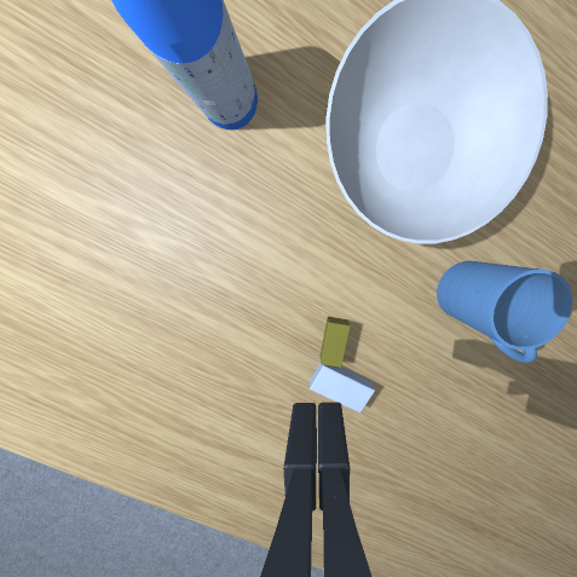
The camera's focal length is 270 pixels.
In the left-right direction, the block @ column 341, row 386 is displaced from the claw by 1.1 inches right.
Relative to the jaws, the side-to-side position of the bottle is 2.8 inches left.
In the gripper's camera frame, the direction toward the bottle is up.
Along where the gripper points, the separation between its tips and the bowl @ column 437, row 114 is 8.3 inches.
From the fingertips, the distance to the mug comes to 10.4 inches.
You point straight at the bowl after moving 4.7 inches right and 7.6 inches up.
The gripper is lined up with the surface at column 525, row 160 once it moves 7.3 inches right and 5.6 inches up.
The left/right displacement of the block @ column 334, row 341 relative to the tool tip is 0.7 inches right.
